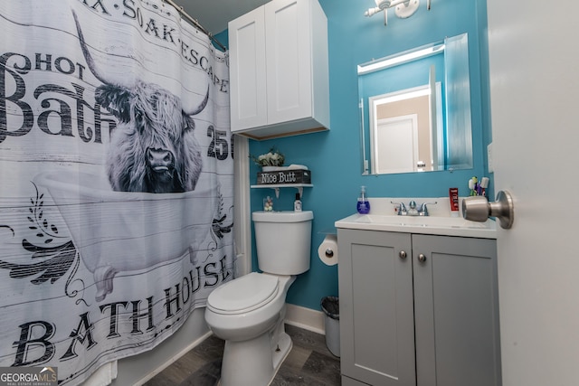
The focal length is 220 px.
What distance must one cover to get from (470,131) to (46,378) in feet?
7.00

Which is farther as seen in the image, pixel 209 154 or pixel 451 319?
pixel 209 154

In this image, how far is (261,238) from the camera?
4.84 feet

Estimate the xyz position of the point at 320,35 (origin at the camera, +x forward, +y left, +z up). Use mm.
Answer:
(1381, -199, 1003)

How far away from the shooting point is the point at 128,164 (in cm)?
107

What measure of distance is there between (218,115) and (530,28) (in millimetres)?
1551

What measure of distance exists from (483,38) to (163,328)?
2.14m

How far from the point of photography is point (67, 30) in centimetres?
86

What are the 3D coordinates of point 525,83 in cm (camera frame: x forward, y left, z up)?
(30, -32, 15)

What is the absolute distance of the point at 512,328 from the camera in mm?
354

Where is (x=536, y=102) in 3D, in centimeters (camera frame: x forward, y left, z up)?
(27, -31, 11)

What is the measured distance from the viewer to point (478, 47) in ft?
3.61

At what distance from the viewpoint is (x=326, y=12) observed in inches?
58.5

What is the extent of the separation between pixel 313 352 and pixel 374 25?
2059 millimetres

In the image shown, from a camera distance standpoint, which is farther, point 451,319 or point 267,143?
point 267,143

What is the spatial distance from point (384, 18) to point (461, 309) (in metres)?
1.57

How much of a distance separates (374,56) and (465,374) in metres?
1.64

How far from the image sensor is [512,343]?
1.17ft

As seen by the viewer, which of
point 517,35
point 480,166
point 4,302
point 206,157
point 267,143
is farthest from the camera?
point 267,143

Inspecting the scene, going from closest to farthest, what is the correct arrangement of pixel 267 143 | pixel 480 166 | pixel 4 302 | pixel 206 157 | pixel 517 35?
pixel 517 35 → pixel 4 302 → pixel 480 166 → pixel 206 157 → pixel 267 143

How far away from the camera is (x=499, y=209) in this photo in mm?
359

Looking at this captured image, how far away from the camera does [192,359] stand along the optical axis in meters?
1.31
